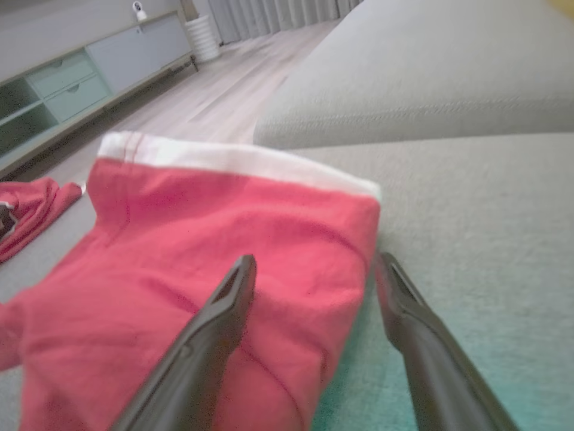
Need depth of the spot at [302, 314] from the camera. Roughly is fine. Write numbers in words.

ten centimetres

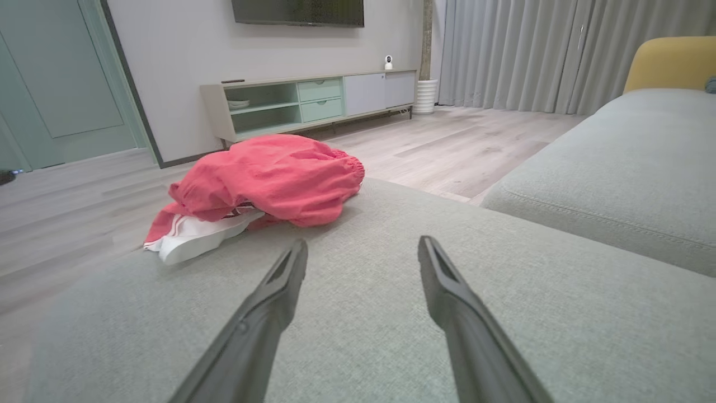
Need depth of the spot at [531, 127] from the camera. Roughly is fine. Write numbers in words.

two hundred forty-one centimetres

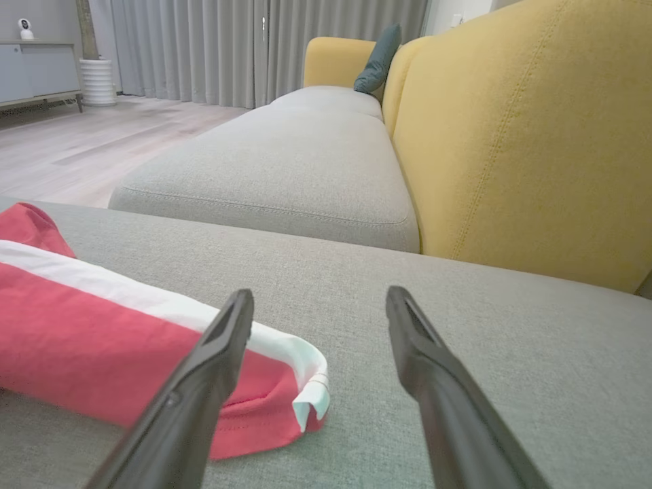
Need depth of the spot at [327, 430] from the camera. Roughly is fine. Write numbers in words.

seventeen centimetres

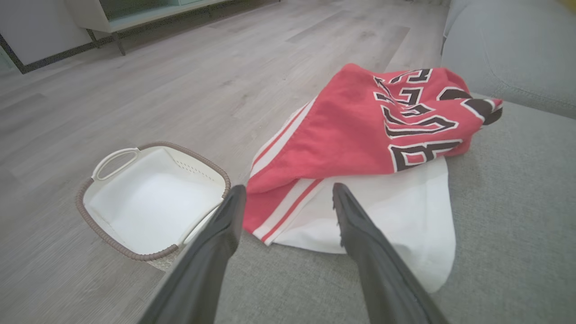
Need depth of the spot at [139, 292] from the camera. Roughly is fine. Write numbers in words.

forty-seven centimetres

